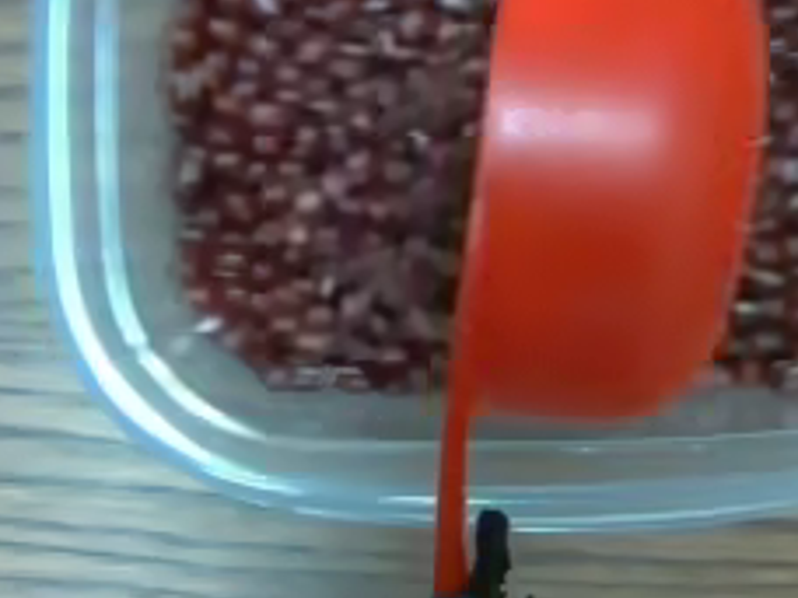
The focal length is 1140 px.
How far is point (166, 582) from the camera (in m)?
0.23
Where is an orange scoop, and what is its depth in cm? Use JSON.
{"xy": [624, 43], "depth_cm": 11.2}
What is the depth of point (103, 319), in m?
0.16
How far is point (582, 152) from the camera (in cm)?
11.0
